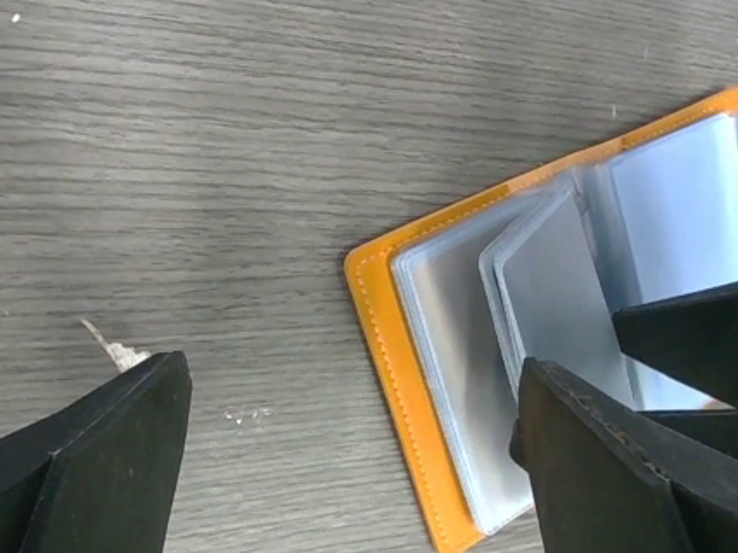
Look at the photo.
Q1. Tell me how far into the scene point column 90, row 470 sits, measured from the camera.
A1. around 10 cm

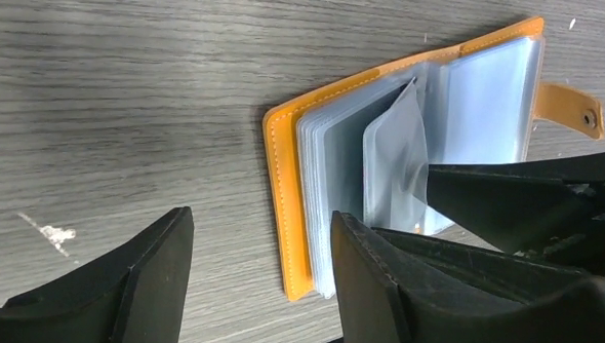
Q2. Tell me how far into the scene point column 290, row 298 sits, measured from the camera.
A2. around 22 cm

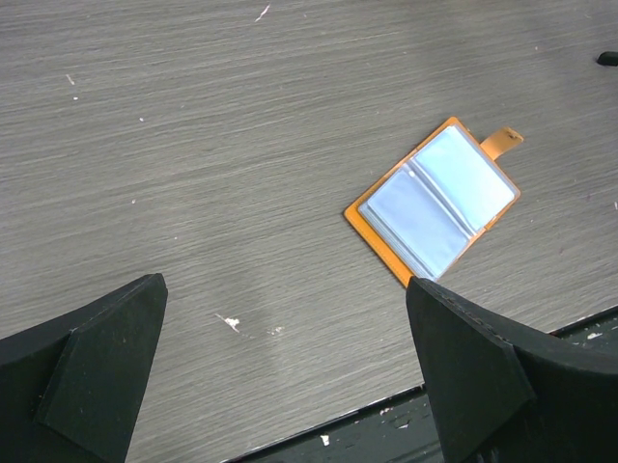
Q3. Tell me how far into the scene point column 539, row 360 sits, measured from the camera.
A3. around 7 cm

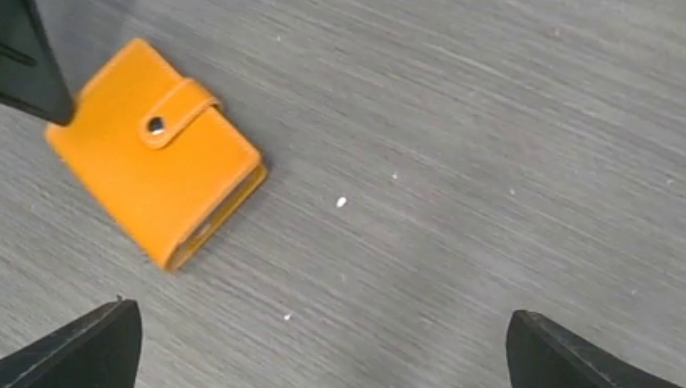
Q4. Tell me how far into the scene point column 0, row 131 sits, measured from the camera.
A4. around 39 cm

